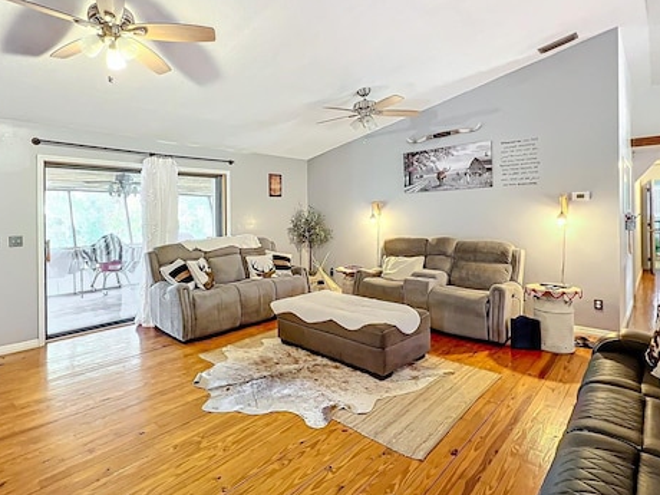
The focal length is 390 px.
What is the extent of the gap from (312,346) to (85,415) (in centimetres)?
193

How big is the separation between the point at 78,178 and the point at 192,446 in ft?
16.3

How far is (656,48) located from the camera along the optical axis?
461cm

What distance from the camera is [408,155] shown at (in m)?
5.86

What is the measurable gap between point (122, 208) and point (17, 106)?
2866 mm

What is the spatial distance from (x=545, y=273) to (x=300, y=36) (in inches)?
152

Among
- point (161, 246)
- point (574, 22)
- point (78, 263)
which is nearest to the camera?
point (574, 22)

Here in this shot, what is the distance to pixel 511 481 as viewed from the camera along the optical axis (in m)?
2.26

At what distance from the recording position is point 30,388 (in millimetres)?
3005

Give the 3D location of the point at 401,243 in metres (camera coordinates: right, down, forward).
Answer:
(0.96, -0.09, 5.71)

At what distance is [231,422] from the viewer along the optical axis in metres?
2.64

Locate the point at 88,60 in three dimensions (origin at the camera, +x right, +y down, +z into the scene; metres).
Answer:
(-2.06, -1.59, 2.95)

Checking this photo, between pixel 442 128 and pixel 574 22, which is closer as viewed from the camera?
pixel 574 22

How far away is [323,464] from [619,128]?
445 cm

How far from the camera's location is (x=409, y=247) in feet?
18.4

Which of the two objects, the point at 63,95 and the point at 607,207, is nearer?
the point at 63,95

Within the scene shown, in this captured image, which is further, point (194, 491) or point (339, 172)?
point (339, 172)

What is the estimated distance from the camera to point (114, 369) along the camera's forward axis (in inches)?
135

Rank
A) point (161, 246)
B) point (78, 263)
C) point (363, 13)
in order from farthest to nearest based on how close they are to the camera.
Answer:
point (78, 263), point (161, 246), point (363, 13)

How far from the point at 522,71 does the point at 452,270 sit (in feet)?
8.25

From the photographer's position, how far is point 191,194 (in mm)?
5736

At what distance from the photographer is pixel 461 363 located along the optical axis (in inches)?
151

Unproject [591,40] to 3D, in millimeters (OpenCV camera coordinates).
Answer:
(2709, -2194, 4320)
